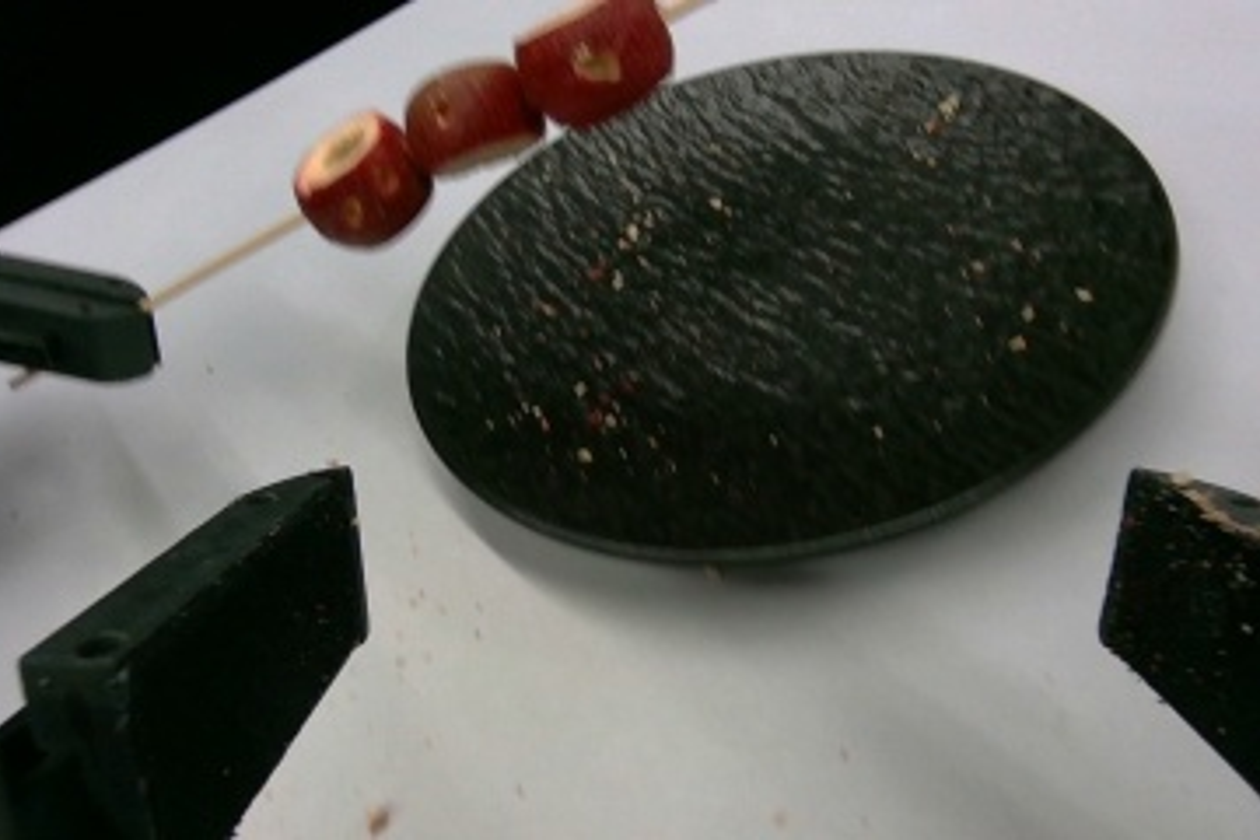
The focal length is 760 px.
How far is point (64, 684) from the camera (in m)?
0.054
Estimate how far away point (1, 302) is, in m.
0.189
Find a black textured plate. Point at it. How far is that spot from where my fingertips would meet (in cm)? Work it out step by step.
Where the fingertips would meet: pixel (719, 478), depth ≈ 11.2 cm
Black textured plate: pixel (831, 281), depth ≈ 21.7 cm
Forward = object depth − fingertip depth = 21.7 − 11.2 = 10.5 cm
Right of the fingertips ≈ 4.0 cm
Down from the fingertips ≈ -4.8 cm
Straight-line distance = √(forward² + right² + down²) = √(10.5² + 4.0² + (-4.8)²) = 12.2 cm
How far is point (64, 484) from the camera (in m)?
0.265
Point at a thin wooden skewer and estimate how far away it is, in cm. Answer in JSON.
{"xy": [225, 260], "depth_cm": 33.5}
